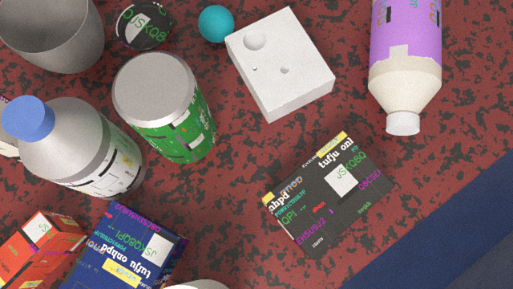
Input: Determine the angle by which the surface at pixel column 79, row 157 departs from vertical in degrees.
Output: 34
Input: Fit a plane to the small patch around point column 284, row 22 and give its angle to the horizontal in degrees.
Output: 0
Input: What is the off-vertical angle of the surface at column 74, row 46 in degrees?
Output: 1
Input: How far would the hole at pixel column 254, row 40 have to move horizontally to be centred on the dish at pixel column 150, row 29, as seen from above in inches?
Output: 5
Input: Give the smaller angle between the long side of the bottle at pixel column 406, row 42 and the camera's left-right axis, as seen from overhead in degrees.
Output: 83
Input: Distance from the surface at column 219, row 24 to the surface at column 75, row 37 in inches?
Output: 6
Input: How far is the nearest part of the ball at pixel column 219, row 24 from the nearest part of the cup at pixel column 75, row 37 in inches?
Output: 4
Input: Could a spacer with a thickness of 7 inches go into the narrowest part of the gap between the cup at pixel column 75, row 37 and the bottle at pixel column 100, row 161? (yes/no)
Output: no
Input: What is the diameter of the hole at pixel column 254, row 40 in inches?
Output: 1
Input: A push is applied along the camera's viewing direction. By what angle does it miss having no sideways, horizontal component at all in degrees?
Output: 17
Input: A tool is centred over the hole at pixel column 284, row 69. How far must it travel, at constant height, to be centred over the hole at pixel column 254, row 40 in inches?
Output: 2
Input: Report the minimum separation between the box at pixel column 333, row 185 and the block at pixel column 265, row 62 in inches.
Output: 2
